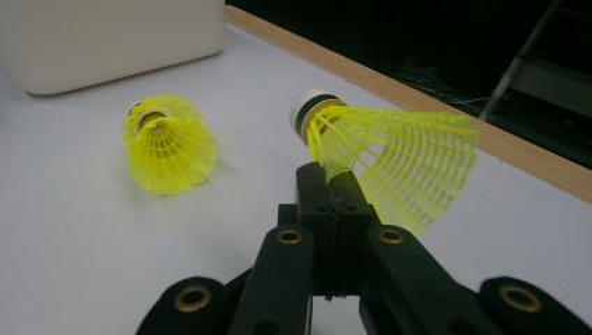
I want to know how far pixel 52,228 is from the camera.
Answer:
0.21 metres
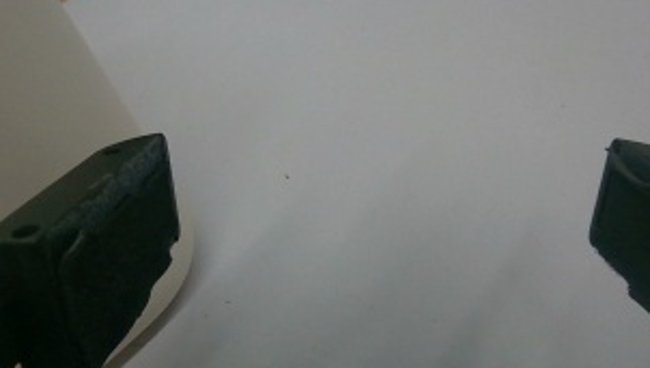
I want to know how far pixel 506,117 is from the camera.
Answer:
0.18 metres
